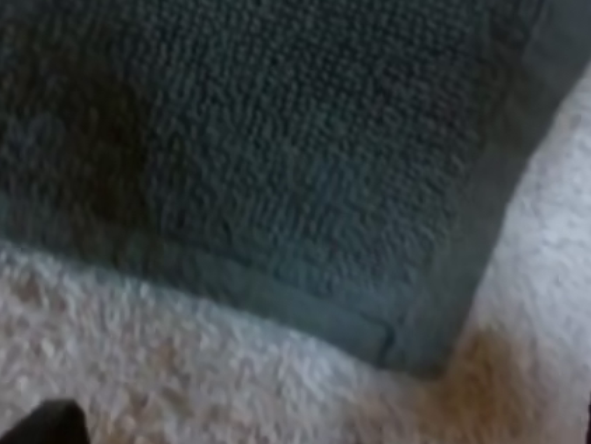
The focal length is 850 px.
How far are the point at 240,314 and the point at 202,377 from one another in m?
0.01

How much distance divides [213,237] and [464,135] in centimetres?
4.6

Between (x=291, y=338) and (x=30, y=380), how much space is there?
44mm

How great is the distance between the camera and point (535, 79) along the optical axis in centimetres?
14.8

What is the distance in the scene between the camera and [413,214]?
0.15m

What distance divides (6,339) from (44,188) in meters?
0.03

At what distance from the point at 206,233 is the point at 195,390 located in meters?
0.03

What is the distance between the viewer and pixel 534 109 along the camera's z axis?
0.486 ft

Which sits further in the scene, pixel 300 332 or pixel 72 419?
pixel 300 332

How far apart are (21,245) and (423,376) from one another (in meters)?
0.07

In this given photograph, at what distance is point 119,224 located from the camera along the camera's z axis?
0.463ft

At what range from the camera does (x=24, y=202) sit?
0.14m

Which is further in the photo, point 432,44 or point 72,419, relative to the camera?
point 432,44

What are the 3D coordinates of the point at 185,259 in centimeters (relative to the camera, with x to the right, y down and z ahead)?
(-1.8, 0.6, 14.3)

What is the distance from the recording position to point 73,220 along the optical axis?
0.14 m

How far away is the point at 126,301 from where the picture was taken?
14.3 cm

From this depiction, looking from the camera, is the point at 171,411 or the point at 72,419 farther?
the point at 171,411

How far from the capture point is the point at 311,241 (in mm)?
146

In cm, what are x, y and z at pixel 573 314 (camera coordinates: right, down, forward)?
(5.0, 1.7, 15.3)

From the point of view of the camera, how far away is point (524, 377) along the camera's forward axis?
0.502 ft

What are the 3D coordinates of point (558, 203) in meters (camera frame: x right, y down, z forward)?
(0.046, -0.003, 0.151)
